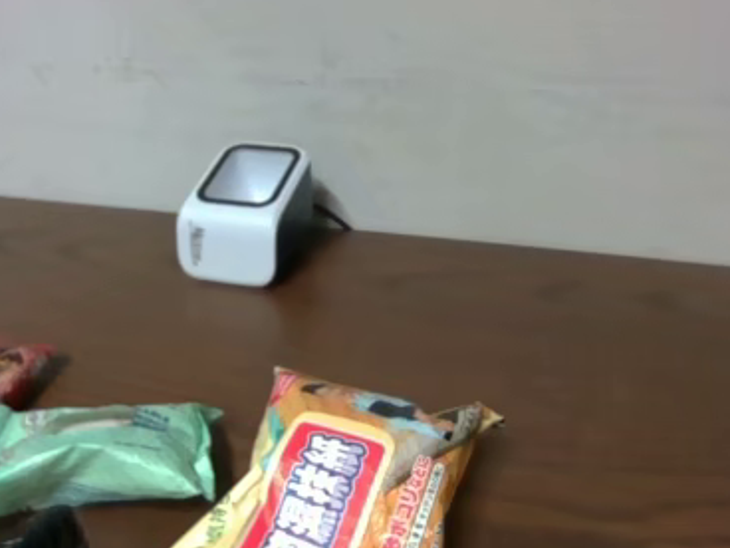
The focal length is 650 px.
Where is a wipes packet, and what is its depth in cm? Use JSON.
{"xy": [52, 457], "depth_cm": 29.9}
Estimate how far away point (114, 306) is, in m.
0.492
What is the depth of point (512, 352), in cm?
44.4
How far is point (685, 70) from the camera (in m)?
0.497
